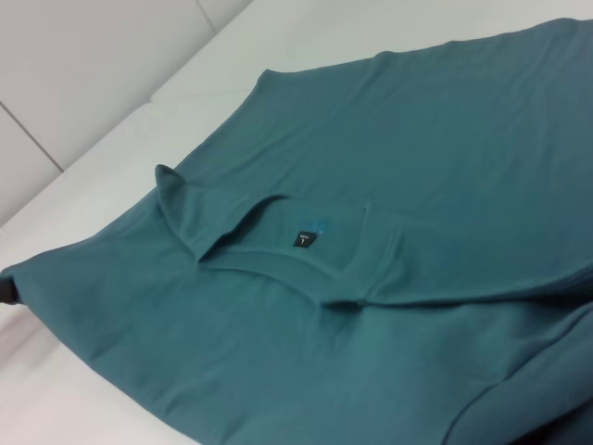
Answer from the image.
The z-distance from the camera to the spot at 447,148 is 42.8 centimeters.
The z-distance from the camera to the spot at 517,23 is 52.3 centimeters.
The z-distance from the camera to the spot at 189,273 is 46.9 centimeters.
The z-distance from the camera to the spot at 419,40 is 60.0 centimeters.
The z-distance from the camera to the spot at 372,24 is 70.2 centimeters.
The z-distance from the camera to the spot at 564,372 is 25.4 centimeters.
